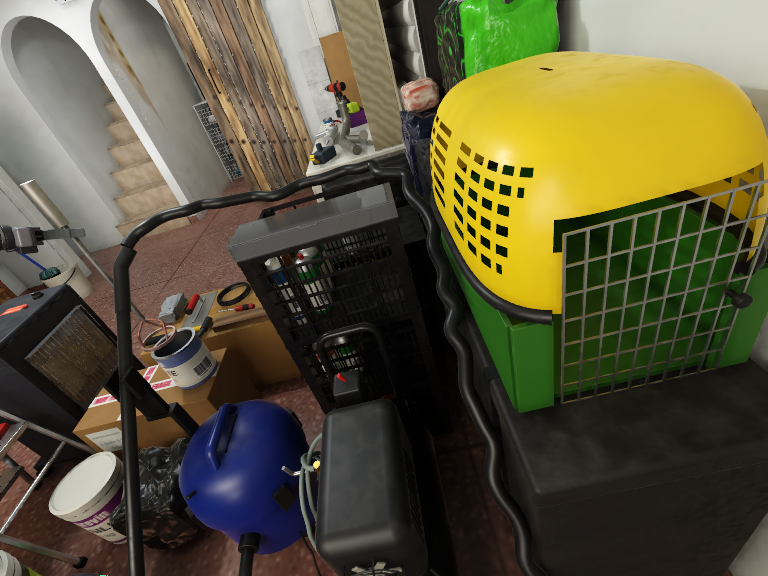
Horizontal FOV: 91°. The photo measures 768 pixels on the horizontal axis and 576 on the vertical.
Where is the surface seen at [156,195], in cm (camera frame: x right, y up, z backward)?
(-254.7, 103.6, -419.4)

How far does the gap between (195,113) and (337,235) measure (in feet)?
16.334

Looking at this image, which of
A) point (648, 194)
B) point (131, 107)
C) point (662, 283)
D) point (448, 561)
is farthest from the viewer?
point (131, 107)

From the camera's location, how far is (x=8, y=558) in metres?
1.112

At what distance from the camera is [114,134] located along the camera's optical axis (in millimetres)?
4415

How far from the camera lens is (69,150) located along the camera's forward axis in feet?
12.272

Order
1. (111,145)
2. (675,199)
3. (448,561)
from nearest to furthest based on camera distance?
(675,199), (448,561), (111,145)

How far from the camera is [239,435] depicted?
3.380 feet

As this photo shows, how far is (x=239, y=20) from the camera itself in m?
3.161

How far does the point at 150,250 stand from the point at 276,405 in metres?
3.454

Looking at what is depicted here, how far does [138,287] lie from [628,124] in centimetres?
360.7

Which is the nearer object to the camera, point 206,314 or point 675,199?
point 675,199

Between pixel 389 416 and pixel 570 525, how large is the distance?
0.376 meters

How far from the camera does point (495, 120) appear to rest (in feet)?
1.689

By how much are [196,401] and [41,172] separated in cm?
405.3

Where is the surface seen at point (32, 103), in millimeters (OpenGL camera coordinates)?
(-3253, 1707, -3467)

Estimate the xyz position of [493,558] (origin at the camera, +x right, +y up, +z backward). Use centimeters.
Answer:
(30.1, -74.3, -102.9)

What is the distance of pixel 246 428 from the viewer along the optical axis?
1.047 m

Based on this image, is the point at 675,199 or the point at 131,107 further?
the point at 131,107

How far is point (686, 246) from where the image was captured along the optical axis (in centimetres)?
64.5

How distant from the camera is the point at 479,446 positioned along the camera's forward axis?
1.291m

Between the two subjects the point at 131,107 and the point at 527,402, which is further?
the point at 131,107

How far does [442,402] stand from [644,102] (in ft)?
3.398
